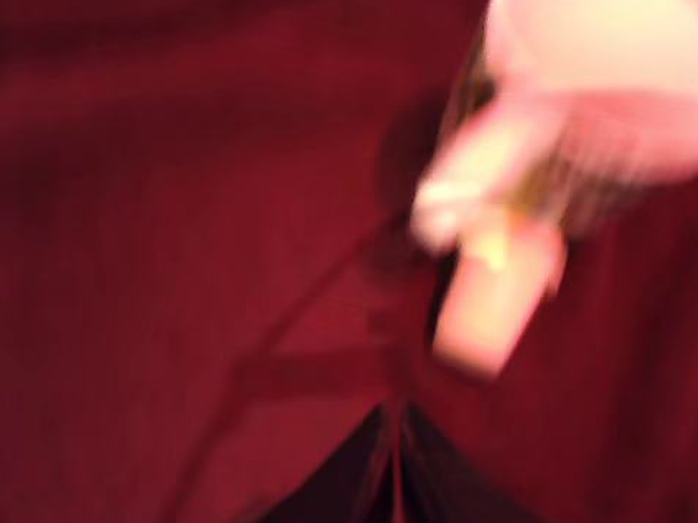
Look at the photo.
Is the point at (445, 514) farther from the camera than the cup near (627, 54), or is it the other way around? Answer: The cup near (627, 54).
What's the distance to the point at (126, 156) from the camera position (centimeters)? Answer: 22.2 cm.
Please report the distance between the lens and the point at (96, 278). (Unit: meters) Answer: 0.210 m.
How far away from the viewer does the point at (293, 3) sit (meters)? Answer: 0.255 m.
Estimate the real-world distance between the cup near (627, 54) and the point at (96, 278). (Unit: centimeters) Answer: 17.7 cm.
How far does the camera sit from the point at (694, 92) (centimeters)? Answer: 20.1 cm.
